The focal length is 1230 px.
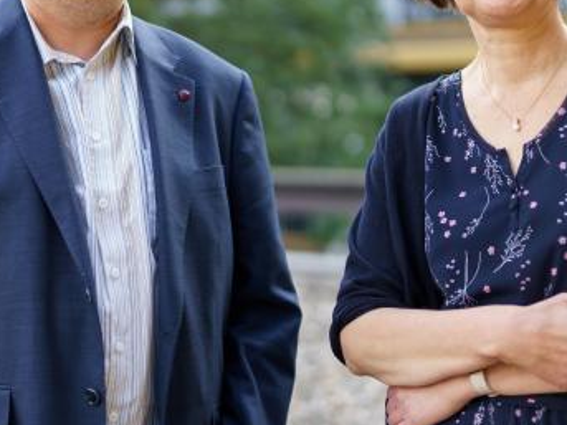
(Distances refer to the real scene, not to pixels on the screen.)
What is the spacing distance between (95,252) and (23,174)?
0.21 meters

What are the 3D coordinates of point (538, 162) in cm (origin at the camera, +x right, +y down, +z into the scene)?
(45, -9, 217)

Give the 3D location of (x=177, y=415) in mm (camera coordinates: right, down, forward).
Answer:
(-208, 398, 2421)

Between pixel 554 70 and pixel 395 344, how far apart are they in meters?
0.58

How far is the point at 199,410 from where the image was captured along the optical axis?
2457mm

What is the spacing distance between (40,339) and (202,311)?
0.38 meters

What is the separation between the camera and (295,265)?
12213mm

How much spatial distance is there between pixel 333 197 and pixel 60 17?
1058 cm

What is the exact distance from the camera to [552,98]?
2.24 m

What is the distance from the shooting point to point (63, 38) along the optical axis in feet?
7.98

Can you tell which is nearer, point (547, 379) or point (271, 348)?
point (547, 379)

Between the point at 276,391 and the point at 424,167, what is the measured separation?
603 millimetres

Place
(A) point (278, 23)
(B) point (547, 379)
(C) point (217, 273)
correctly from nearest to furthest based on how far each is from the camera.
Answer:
(B) point (547, 379)
(C) point (217, 273)
(A) point (278, 23)

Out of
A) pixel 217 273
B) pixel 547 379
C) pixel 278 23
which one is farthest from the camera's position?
pixel 278 23

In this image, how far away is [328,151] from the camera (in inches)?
969

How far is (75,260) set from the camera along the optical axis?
2253 mm

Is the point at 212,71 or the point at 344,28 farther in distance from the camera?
the point at 344,28

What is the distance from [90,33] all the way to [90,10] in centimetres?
7

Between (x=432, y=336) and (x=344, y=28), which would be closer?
(x=432, y=336)

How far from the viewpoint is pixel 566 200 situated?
6.99 feet

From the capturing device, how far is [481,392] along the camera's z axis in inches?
86.7

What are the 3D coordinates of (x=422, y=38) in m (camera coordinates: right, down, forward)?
(4.54, -5.68, 40.15)

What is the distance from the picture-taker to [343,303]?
2396 millimetres
